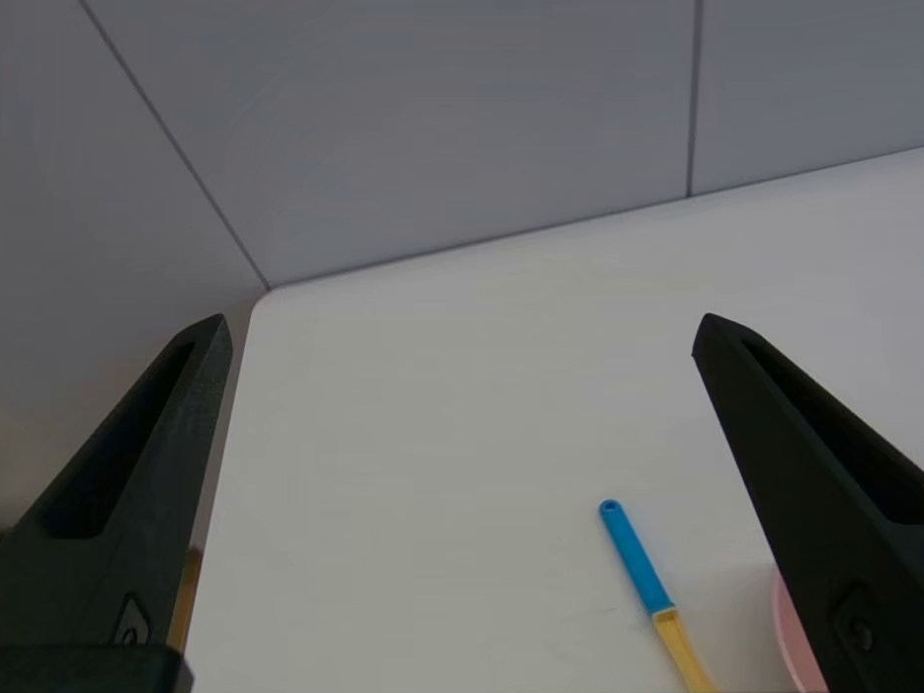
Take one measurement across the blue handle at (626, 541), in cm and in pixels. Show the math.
True size ≈ 7.3 cm
Endpoints: (605, 500), (661, 610)
Apparent size = √((661 - 605)² + (610 - 500)²) = 123 px
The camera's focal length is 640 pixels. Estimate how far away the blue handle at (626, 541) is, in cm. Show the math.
Depth = focal length · true size / apparent size = 640 · 7.3 / 123 = 38.0 cm
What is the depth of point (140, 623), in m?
0.08
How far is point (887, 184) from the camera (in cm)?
51.0
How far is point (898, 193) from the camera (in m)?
0.50
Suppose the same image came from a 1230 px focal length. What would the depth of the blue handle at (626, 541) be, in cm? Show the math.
Depth = focal length · true size / apparent size = 1230 · 7.3 / 123 = 73.0 cm
